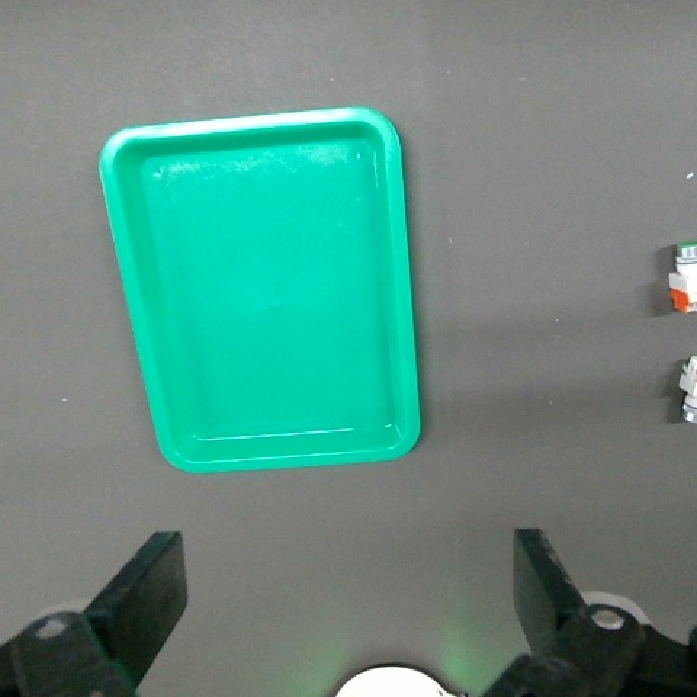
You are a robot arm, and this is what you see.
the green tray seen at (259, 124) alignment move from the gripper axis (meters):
left by 0.100, up by 0.232
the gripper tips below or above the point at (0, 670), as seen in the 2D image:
above
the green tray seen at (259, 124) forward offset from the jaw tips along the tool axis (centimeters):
34.1
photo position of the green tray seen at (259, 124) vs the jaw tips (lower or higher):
higher
